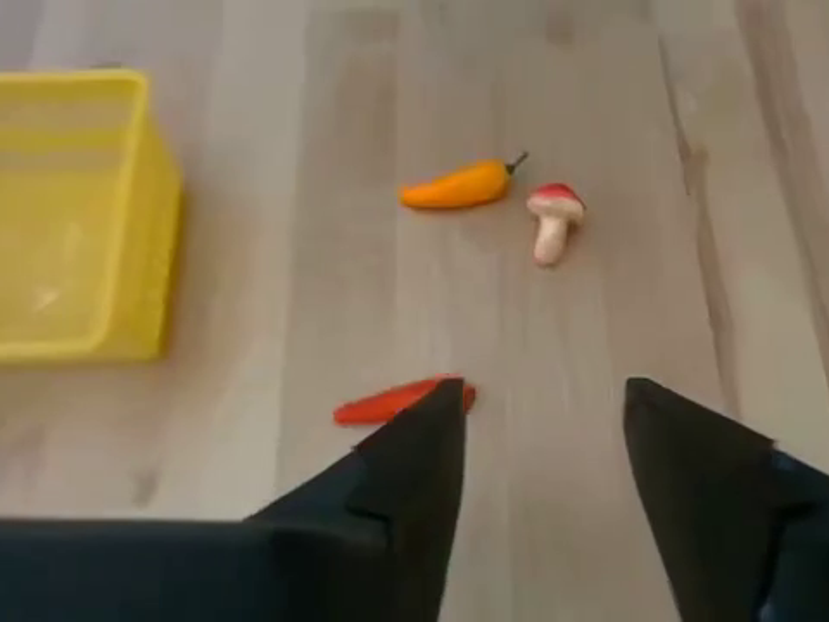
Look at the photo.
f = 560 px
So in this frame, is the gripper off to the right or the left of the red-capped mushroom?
Left.
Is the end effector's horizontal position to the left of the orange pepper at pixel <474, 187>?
No.
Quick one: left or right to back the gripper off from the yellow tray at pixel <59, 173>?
Right.
